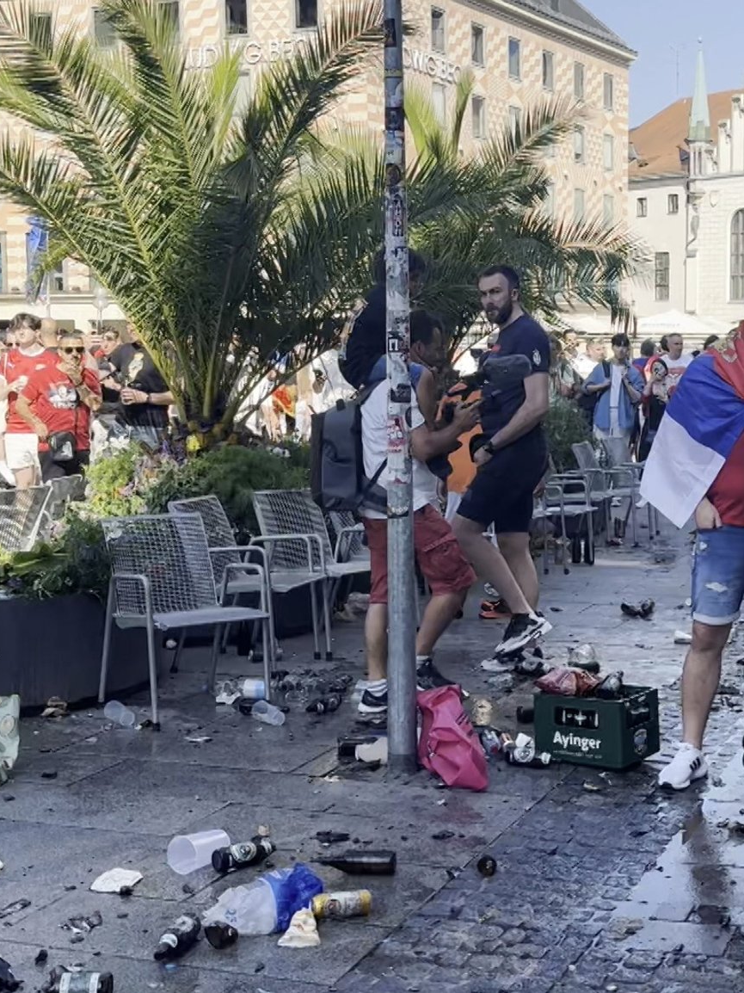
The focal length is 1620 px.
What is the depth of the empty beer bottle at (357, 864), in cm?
543.4
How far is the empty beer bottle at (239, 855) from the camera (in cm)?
551.6
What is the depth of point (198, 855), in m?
5.574
